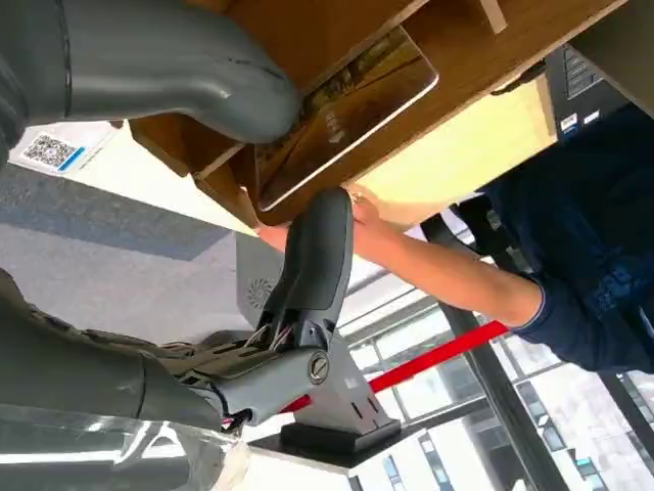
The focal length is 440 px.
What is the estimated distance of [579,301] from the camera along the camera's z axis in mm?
698

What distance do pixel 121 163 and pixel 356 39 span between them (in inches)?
8.21

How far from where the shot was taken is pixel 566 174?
75.1 centimetres

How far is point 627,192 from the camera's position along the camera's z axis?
0.70 m

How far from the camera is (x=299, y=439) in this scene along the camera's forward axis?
107.6cm

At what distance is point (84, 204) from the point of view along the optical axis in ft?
4.86

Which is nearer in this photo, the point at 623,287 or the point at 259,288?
the point at 623,287

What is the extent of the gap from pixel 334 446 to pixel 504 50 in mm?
1031

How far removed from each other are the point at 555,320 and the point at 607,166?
25.7 cm

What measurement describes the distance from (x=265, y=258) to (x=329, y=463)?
1.863 feet

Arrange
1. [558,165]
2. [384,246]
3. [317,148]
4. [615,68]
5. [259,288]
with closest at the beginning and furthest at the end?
[317,148], [615,68], [384,246], [558,165], [259,288]

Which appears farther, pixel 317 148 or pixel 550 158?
pixel 550 158

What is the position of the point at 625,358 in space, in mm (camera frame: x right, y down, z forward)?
(436, 166, 686)

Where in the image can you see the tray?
[465, 42]

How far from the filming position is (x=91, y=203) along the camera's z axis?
148.6 centimetres

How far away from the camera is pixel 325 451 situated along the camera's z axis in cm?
101.1

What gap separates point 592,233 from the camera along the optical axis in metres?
0.71

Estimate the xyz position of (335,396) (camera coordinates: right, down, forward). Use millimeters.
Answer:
(18, 363, 1069)
